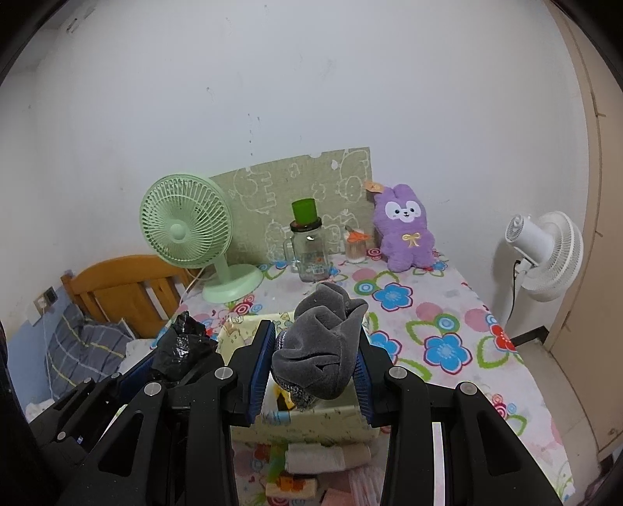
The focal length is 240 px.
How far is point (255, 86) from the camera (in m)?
0.475
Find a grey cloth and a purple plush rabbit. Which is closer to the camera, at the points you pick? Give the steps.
Grey cloth: at (316, 357), depth ≈ 8.8 cm
Purple plush rabbit: at (407, 243), depth ≈ 51.2 cm
Depths: 8.8 < 51.2
Closer: grey cloth
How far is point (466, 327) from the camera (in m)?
0.339
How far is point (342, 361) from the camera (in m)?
0.086
